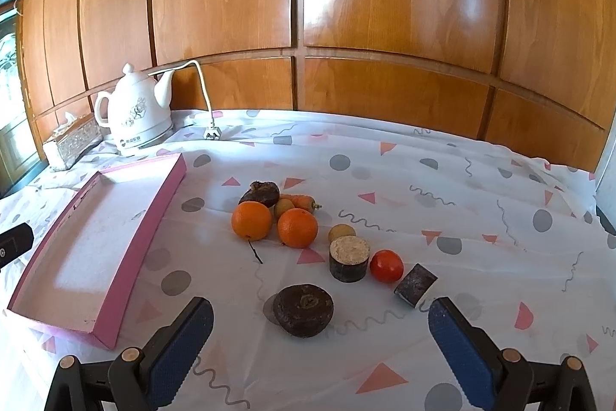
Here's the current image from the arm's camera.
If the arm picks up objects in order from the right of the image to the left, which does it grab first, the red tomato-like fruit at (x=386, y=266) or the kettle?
The red tomato-like fruit

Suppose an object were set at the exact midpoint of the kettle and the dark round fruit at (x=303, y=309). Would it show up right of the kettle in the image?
Yes

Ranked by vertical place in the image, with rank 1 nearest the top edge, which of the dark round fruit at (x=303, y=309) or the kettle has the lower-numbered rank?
The kettle

